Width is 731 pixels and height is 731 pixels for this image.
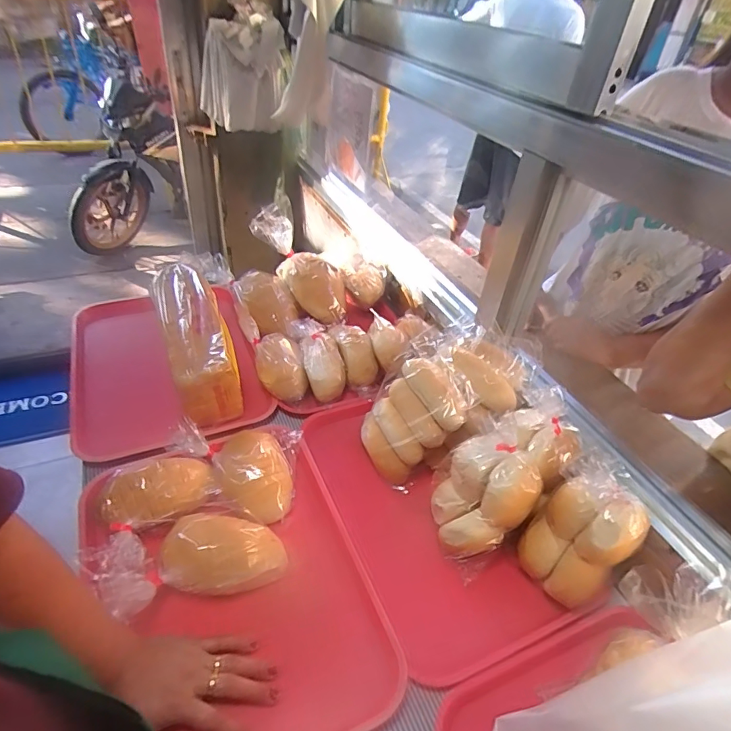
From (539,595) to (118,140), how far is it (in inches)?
96.12

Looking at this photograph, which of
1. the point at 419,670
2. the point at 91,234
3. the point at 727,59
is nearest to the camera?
the point at 419,670

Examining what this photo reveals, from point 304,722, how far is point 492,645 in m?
0.216

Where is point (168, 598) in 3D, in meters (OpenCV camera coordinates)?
(-0.228, 0.270, 0.544)

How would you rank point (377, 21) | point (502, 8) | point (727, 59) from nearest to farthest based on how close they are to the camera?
point (727, 59) → point (377, 21) → point (502, 8)

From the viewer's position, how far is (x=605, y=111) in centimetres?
51.3

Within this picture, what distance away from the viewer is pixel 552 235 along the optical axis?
638mm

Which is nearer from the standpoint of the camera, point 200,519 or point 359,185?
point 200,519

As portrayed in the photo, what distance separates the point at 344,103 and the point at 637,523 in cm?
101.8

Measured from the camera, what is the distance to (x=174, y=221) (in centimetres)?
247.8

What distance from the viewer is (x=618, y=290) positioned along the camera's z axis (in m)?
0.818

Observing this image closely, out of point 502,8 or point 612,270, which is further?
point 502,8

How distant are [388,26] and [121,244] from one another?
77.82 inches

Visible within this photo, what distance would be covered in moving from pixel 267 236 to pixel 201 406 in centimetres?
38.0

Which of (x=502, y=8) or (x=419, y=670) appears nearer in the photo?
(x=419, y=670)

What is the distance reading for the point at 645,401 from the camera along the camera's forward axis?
638 mm

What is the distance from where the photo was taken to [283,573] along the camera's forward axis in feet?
1.860

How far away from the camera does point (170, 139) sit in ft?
6.900

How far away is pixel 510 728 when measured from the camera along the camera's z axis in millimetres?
454

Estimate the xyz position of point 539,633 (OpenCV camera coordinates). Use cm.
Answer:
(19.6, 30.4, 53.2)

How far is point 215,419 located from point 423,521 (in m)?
0.346

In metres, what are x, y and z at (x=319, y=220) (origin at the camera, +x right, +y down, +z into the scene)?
(-0.128, -0.405, 1.312)

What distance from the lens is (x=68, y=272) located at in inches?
90.20
